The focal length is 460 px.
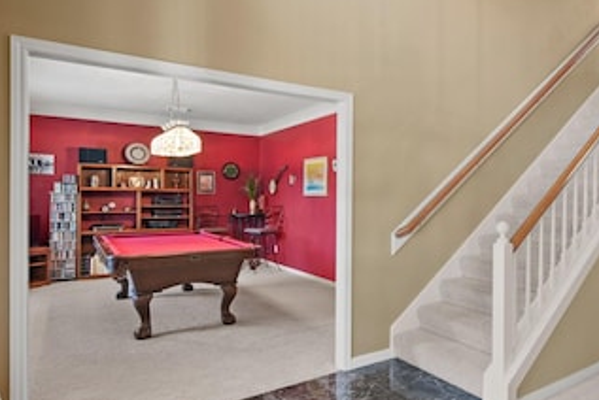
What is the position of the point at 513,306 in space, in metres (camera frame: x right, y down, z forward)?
(1.29, 0.64, 2.59)

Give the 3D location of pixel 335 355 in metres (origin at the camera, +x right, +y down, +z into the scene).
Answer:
(0.32, 1.22, 3.65)

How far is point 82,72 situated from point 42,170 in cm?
271

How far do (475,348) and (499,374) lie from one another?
0.57m

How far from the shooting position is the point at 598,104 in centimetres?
492

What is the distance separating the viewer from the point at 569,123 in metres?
4.72

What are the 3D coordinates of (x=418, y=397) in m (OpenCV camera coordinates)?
(0.80, 1.29, 2.94)

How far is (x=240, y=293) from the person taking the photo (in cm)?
650

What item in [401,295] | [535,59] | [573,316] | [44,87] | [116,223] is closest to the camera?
[573,316]

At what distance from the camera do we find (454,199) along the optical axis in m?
3.90

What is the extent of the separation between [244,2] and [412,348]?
271cm

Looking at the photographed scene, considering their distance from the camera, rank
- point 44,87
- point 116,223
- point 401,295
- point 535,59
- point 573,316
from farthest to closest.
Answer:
point 116,223 → point 44,87 → point 535,59 → point 401,295 → point 573,316

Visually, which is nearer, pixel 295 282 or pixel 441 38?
pixel 441 38

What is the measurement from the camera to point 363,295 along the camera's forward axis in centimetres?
353

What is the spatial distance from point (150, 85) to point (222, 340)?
12.4 ft

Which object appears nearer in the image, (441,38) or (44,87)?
(441,38)

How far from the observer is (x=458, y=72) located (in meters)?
3.97

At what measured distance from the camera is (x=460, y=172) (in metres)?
3.79

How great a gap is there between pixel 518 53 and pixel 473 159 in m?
1.42

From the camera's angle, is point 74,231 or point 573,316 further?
point 74,231

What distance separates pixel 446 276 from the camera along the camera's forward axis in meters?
3.87

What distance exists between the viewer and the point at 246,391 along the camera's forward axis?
325 cm

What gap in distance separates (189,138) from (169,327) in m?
2.30
